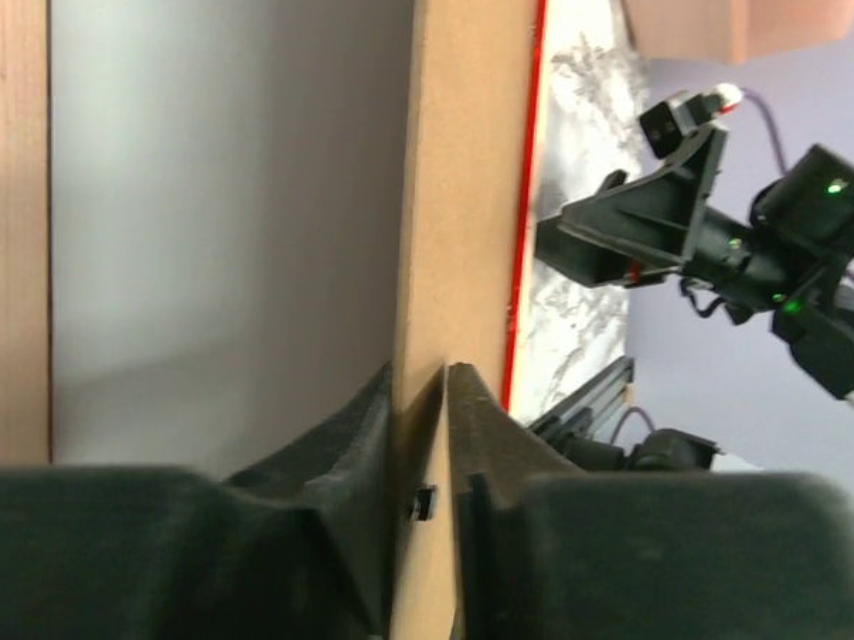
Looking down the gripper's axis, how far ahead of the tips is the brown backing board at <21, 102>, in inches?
Looks like 2.0 inches.

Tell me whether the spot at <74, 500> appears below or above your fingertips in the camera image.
In the camera image, the spot at <74, 500> is below the fingertips.

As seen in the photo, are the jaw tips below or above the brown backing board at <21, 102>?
The jaw tips appear below the brown backing board at <21, 102> in the photo.

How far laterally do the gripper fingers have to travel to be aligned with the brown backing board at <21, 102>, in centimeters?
From here, 10.6 centimeters to the left.

